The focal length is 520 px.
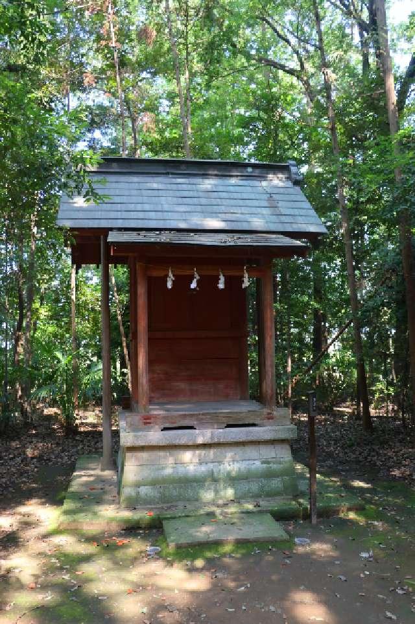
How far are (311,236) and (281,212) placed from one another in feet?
2.07

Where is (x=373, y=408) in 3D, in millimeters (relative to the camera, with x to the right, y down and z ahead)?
(4676, 2716, 14547)

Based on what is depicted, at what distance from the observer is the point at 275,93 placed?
14102mm

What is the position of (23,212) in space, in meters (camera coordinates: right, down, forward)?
(-2.69, -1.46, 7.55)

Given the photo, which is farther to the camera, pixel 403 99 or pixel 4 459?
pixel 403 99

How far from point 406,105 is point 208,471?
34.1 feet

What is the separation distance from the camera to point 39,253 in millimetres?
9430

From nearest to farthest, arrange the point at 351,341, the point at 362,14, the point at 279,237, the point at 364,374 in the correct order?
the point at 279,237 → the point at 364,374 → the point at 351,341 → the point at 362,14

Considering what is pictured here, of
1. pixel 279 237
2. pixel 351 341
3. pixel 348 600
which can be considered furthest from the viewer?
pixel 351 341

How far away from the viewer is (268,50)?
56.3 feet

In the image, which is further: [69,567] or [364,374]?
[364,374]

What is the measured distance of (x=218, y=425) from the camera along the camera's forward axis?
6945 millimetres

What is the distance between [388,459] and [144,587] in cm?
610

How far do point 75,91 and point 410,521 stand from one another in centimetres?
1526

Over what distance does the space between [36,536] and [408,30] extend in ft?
48.6

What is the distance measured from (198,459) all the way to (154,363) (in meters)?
2.16

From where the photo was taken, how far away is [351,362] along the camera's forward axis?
41.3 ft

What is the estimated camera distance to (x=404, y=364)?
1063cm

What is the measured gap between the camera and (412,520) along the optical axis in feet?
20.1

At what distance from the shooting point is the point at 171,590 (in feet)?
14.5

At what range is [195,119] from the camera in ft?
62.5

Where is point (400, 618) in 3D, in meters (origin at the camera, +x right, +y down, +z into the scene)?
(1.46, 2.31, 3.91)

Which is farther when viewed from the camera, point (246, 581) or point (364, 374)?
point (364, 374)
